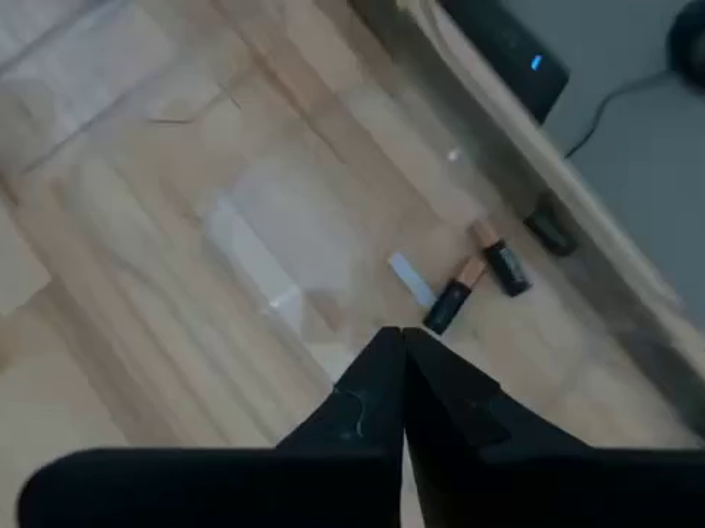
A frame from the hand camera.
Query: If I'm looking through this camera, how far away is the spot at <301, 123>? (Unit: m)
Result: 0.298
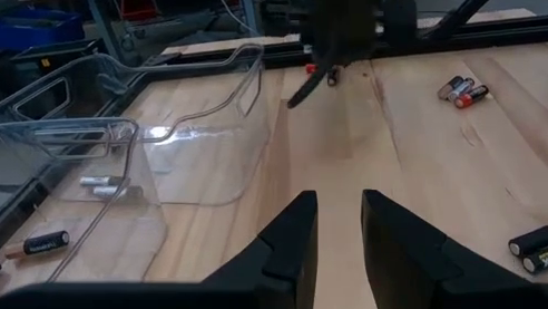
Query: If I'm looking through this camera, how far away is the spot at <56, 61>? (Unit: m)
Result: 2.183
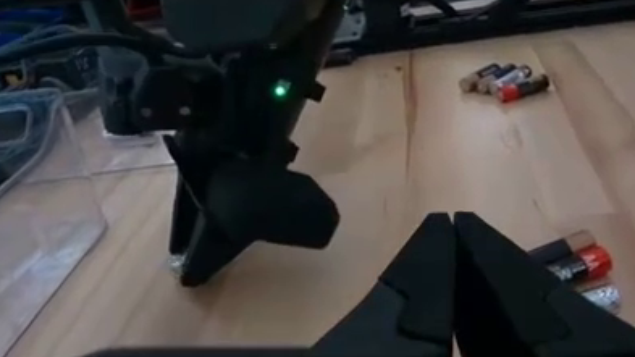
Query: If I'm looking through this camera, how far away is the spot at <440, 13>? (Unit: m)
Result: 0.642
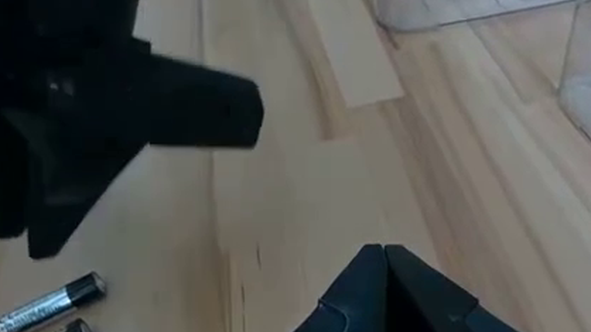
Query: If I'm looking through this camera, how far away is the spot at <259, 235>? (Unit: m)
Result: 0.255
